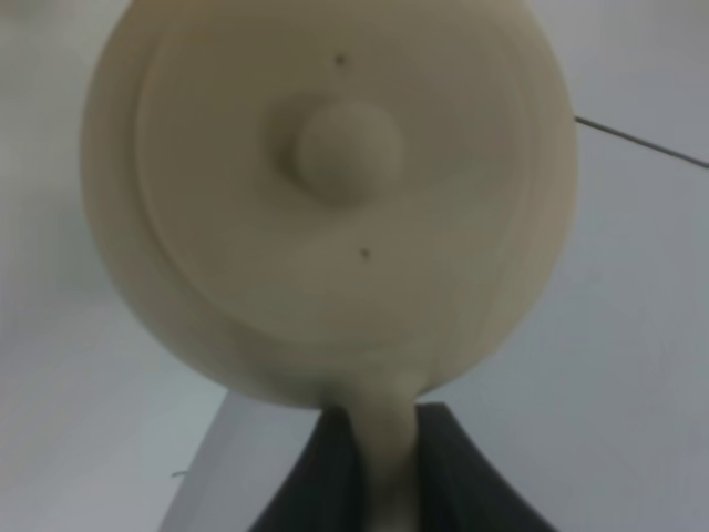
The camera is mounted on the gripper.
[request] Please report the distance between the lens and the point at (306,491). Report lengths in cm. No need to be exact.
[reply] 9 centimetres.
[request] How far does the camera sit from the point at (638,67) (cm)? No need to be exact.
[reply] 29 centimetres.
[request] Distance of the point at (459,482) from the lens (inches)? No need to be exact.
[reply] 3 inches.
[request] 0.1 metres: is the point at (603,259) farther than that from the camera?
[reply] Yes.
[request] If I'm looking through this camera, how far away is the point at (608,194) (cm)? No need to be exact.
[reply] 29 centimetres.
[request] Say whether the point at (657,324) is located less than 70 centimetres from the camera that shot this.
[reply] Yes.
